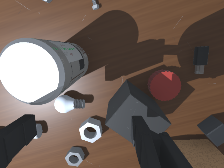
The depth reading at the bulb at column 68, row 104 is 24.0 centimetres.
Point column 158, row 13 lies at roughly 22.5 centimetres from the camera.
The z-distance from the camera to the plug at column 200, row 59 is 22.7 centimetres.
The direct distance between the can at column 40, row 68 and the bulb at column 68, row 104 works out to 12.1 centimetres.
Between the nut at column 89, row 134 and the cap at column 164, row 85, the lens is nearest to the cap.
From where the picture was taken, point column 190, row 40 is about 23.4 centimetres away.
